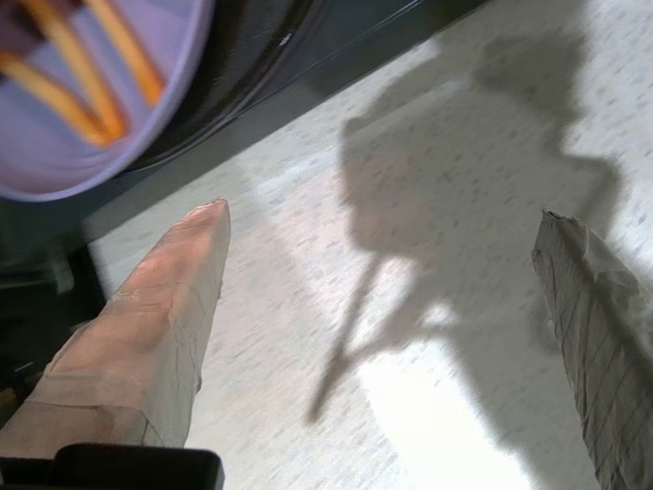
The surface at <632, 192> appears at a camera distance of 20 centimeters.
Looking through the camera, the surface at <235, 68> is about 21 centimeters away.
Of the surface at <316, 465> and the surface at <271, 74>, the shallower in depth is the surface at <271, 74>.
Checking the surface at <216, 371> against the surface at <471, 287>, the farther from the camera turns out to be the surface at <216, 371>.
